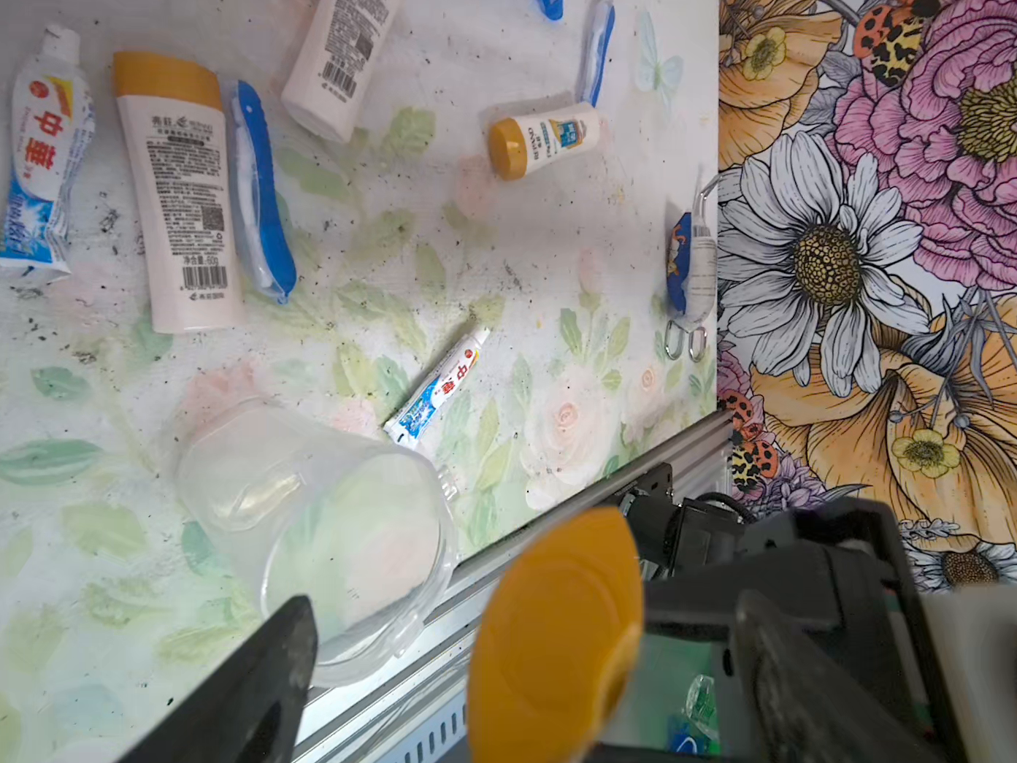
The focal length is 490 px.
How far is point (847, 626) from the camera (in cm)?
12.9
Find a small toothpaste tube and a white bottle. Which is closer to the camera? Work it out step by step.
Small toothpaste tube: pixel (52, 103), depth ≈ 20.6 cm
White bottle: pixel (324, 91), depth ≈ 27.0 cm
Compare the depths: 20.6 < 27.0
Answer: small toothpaste tube
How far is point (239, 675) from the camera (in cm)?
7.3
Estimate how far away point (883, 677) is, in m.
0.12
